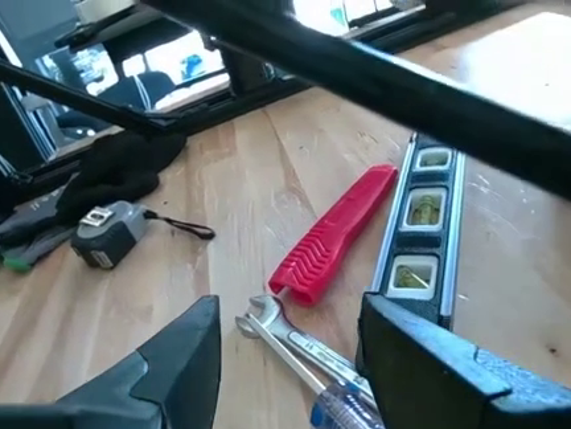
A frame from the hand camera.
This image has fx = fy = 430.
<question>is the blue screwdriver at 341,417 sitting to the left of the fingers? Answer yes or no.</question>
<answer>No.</answer>
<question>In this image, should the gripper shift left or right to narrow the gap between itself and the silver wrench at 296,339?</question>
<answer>Right.</answer>
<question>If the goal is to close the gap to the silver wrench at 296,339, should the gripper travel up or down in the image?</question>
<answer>Down.</answer>
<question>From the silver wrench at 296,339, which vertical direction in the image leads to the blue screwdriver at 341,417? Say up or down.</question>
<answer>Down.</answer>
